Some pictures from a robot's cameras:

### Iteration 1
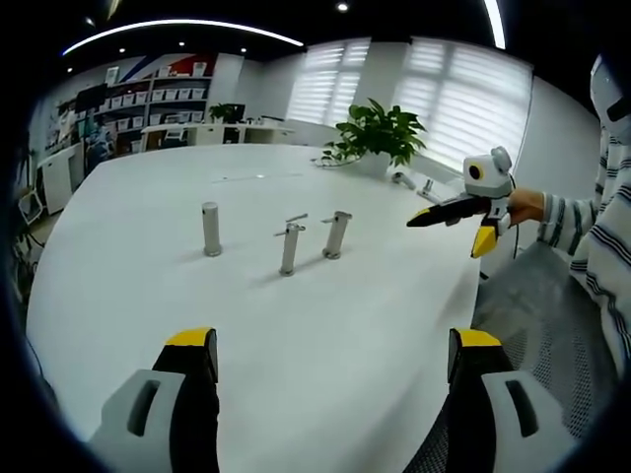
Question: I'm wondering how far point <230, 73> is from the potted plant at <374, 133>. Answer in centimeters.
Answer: 518.2

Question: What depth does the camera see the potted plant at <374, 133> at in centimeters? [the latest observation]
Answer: 79.4


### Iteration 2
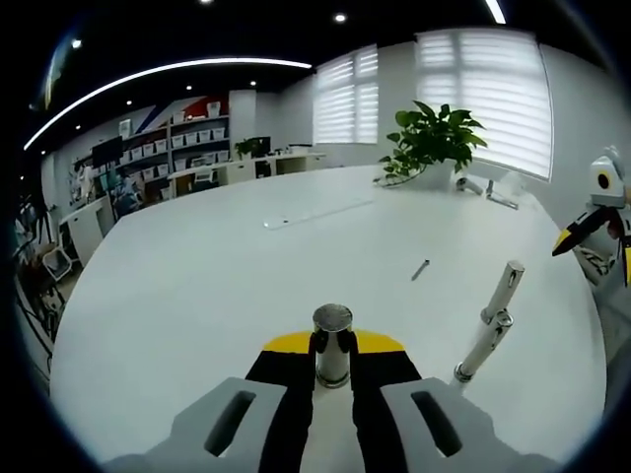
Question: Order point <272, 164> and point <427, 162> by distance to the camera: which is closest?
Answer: point <427, 162>

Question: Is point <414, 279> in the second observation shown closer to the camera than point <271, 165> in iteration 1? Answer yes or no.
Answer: Yes


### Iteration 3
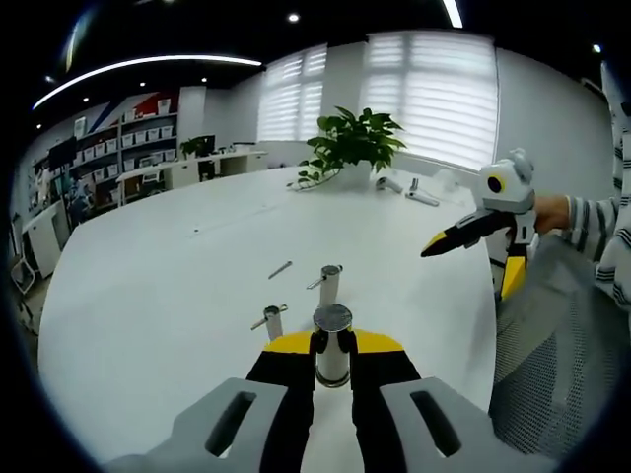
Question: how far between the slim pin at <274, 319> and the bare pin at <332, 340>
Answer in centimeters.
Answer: 7.7

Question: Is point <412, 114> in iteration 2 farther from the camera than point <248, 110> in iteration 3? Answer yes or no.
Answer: No

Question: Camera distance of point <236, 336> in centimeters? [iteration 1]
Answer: 15.8

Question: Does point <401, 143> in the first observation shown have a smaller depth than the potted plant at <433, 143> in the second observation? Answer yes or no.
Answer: No

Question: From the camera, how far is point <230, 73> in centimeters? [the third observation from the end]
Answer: 342.9

